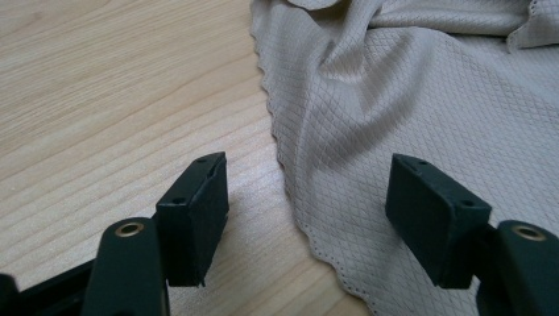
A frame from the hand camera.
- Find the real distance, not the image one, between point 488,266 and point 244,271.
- The distance is about 6.8 centimetres.
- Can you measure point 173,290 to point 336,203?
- They're about 5.9 centimetres apart.
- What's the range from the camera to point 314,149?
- It's roughly 10.1 centimetres from the lens.
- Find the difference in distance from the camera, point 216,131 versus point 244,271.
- Looks like 2.9 centimetres.
